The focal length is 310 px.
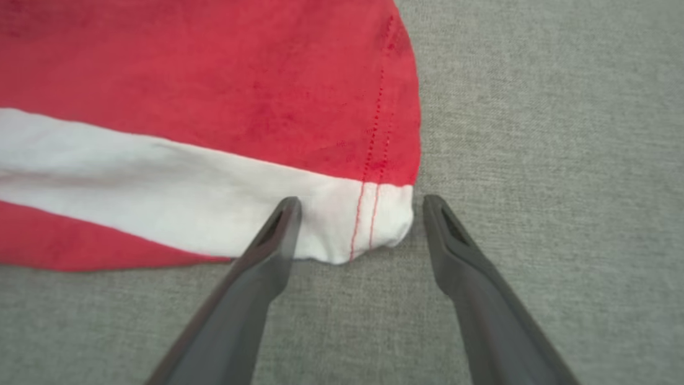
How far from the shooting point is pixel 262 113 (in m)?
0.10

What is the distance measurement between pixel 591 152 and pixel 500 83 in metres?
0.04

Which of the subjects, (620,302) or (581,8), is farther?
(581,8)

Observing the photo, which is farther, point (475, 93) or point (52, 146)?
point (475, 93)

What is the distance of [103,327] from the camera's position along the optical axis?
98 millimetres

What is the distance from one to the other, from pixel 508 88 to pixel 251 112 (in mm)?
106

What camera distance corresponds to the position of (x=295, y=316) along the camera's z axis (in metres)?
0.10

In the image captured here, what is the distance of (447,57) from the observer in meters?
0.13

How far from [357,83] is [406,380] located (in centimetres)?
9.5

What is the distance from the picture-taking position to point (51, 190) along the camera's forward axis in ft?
0.34

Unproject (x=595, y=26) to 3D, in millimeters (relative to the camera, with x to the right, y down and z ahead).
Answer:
(127, -83, 143)

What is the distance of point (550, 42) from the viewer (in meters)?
0.14

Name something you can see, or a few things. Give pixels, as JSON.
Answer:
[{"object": "garment", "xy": [201, 51]}]

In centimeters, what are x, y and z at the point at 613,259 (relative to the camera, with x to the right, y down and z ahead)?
(9.0, 2.2, 9.7)

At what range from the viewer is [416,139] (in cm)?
11.0

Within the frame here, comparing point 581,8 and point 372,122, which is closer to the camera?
point 372,122

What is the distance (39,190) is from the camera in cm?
10.4
